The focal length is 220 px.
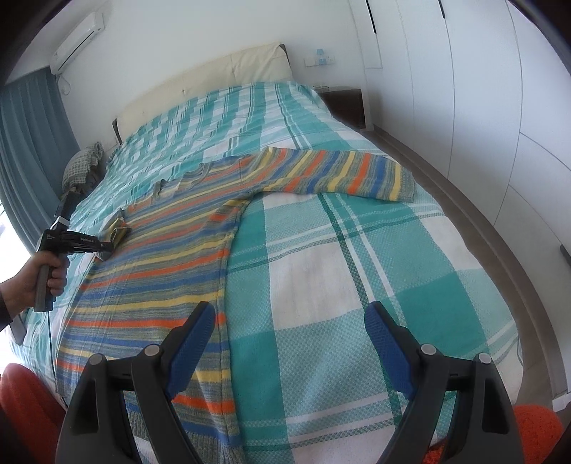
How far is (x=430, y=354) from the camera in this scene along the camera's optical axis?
0.063 m

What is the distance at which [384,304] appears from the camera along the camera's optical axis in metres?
0.164

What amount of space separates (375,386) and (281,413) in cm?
7.1

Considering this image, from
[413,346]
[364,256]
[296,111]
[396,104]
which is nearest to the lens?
[413,346]

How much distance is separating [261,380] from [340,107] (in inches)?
66.18

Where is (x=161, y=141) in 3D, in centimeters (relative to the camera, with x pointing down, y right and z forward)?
(-70.1, -86.0, 119.6)

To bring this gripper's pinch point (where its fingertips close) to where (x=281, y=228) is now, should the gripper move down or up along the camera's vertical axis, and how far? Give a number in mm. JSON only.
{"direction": "up", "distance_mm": 56}

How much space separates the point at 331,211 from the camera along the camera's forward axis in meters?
0.257

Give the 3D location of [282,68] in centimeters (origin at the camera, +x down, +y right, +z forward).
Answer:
(-132.4, -4.4, 126.8)

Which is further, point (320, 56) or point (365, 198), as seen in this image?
point (320, 56)

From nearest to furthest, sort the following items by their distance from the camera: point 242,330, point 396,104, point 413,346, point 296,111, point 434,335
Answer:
point 413,346, point 434,335, point 242,330, point 296,111, point 396,104

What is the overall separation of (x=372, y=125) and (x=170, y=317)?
209.6 cm

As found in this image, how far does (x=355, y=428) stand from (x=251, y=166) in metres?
0.422

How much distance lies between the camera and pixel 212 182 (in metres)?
0.413

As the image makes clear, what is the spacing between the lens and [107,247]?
0.335 meters

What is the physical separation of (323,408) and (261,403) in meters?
0.047

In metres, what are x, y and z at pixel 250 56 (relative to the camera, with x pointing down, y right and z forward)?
(-1.406, -0.282, 1.185)

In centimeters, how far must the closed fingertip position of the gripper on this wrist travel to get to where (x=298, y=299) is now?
6.2

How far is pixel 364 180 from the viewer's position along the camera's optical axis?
0.941 ft

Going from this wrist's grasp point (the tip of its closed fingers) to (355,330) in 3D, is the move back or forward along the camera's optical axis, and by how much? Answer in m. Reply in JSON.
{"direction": "forward", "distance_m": 0.028}

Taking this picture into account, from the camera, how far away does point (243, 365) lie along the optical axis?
159 millimetres

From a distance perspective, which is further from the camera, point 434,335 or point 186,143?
point 186,143

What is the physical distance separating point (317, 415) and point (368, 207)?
0.221m

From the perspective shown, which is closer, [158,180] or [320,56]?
[158,180]

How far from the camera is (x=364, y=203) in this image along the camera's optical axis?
0.833 ft

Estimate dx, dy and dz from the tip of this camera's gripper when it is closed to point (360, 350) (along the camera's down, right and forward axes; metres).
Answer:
(0.042, 0.053, 0.016)

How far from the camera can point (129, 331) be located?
0.659ft
